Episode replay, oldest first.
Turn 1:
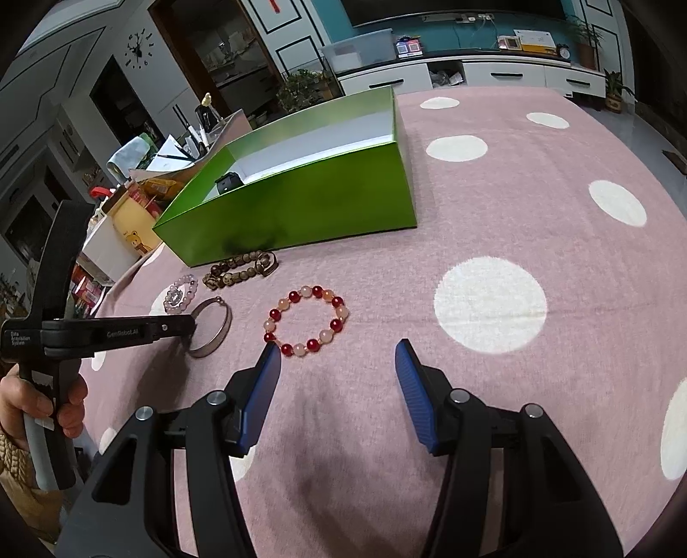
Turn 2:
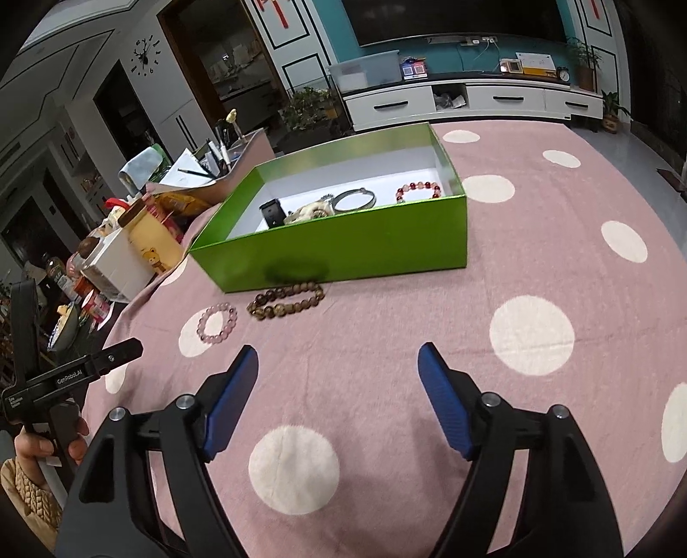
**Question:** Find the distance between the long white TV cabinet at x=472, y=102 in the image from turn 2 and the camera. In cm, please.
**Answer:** about 131.9cm

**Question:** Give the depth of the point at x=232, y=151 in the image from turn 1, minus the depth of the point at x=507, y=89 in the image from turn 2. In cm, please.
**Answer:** -77.1cm

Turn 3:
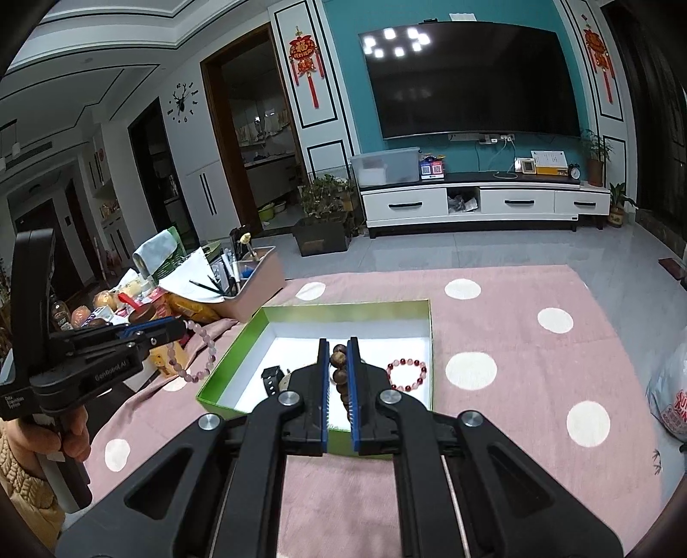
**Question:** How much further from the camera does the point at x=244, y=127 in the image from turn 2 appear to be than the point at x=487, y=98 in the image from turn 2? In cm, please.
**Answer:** about 153.9cm

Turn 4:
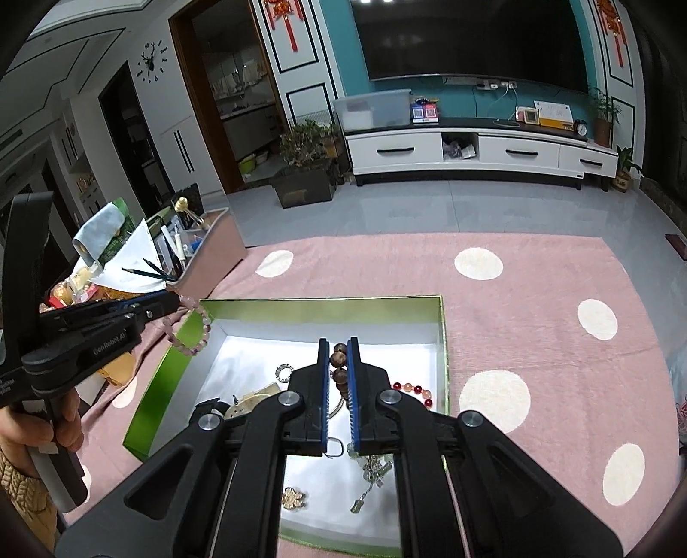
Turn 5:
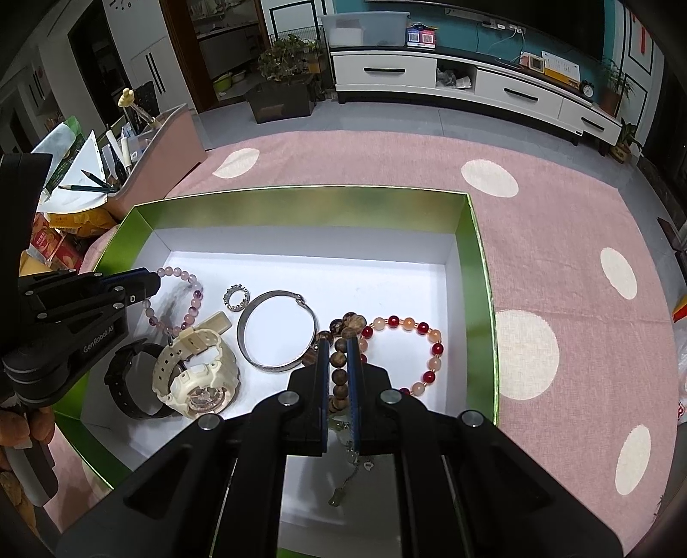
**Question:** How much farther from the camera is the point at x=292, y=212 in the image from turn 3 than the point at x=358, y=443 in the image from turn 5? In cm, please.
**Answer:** 340.0cm

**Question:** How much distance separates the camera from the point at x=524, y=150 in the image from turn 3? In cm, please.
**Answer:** about 150.7cm

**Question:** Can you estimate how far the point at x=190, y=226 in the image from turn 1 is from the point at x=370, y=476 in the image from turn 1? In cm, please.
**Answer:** about 26.1cm

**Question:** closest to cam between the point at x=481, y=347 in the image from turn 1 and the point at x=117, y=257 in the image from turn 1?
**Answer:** the point at x=481, y=347 in the image from turn 1

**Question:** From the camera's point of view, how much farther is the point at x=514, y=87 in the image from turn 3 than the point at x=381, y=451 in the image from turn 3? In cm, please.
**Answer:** about 117.7cm

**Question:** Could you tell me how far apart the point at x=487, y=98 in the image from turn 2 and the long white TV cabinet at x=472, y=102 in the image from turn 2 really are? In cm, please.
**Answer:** about 11.5cm

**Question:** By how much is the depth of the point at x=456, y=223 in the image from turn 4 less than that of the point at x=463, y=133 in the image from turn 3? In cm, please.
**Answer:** 41.8cm

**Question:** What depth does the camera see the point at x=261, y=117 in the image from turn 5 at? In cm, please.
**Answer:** about 139.4cm

